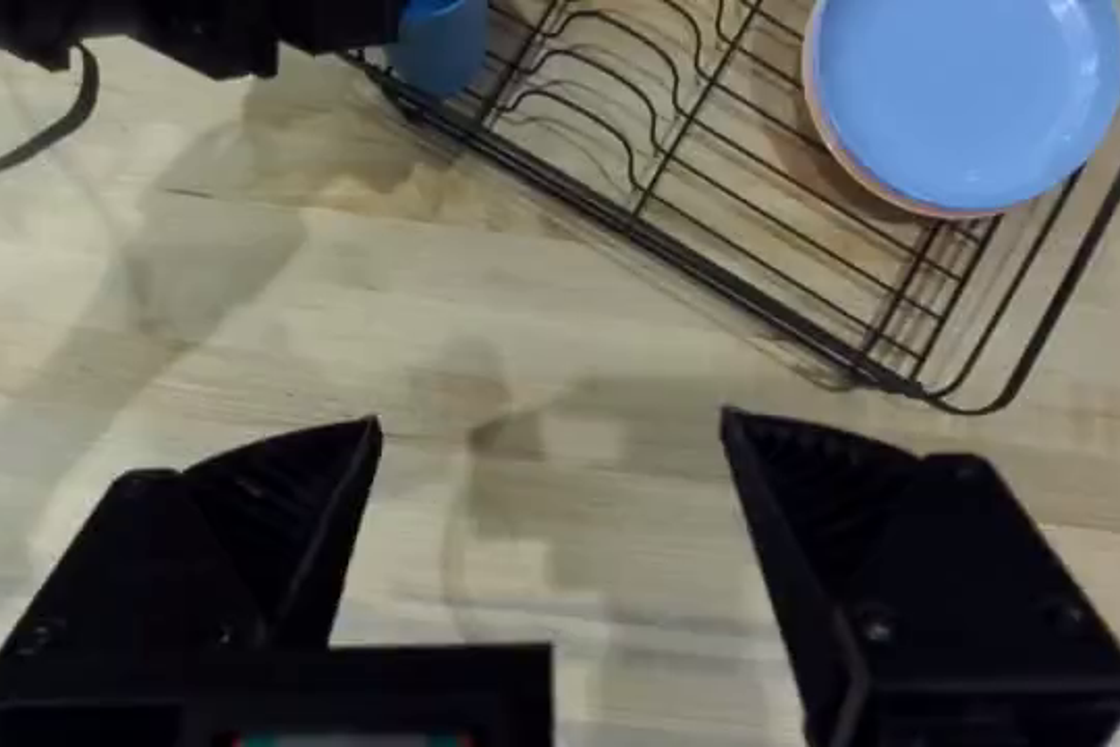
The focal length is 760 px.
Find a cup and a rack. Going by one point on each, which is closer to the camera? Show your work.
Cup: pixel (438, 38), depth ≈ 37.6 cm
Rack: pixel (700, 187), depth ≈ 47.8 cm
Comparison: 37.6 < 47.8
Closer to the camera: cup
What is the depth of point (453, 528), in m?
0.455
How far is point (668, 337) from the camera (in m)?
0.469
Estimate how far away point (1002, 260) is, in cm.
47.9
